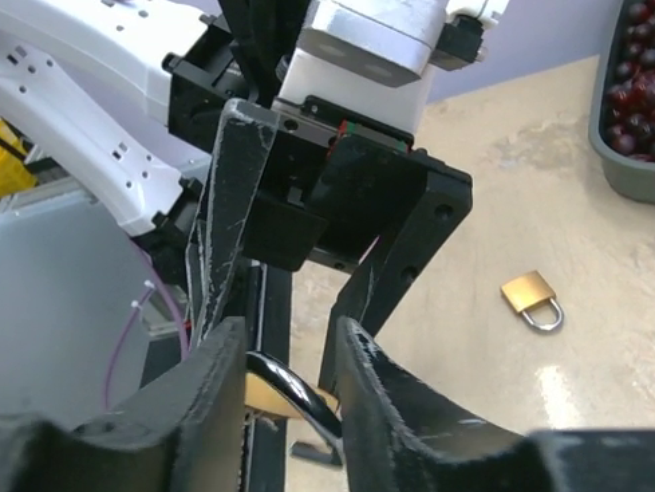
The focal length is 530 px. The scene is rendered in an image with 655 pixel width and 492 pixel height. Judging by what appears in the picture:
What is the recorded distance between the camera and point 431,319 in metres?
0.500

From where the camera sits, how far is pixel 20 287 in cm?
73.8

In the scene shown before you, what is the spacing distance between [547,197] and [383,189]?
1.248ft

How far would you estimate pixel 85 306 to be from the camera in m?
0.662

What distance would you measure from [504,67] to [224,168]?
0.609 m

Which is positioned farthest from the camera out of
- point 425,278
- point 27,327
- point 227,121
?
point 27,327

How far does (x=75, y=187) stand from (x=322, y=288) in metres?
0.542

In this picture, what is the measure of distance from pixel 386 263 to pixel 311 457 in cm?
28.1

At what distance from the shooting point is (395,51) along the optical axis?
168mm

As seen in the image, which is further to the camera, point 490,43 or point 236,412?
point 490,43

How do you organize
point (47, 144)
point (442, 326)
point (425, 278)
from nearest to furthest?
1. point (47, 144)
2. point (442, 326)
3. point (425, 278)

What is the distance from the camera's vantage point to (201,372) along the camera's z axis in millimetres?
97

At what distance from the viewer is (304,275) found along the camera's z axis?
1.931 feet

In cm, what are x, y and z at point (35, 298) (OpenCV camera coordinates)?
(-40.8, 7.3, 70.8)

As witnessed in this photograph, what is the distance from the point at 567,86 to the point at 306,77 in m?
0.551

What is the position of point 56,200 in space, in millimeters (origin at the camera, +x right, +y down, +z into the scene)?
(-459, -77, 869)

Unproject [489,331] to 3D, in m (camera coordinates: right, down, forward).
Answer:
(0.143, 0.076, 0.473)

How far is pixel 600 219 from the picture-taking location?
0.515m

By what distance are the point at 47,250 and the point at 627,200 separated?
762 millimetres

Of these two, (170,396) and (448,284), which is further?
(448,284)

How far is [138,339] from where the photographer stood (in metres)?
0.592

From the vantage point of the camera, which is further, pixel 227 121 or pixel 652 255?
pixel 652 255

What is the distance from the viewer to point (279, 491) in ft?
1.428
